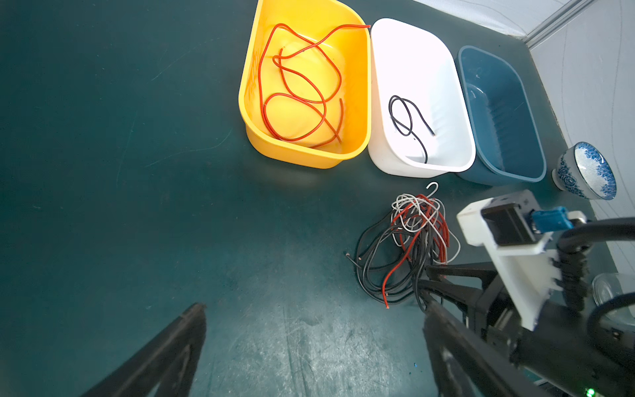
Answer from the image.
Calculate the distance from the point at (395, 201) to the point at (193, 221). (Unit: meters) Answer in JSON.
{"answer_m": 0.277}
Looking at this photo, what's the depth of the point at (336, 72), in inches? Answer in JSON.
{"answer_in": 14.9}
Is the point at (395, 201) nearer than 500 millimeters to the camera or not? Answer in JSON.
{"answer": true}
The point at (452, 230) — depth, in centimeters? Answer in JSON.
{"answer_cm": 36.8}
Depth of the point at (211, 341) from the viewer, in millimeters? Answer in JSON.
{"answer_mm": 230}
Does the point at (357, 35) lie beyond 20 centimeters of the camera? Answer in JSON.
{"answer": true}
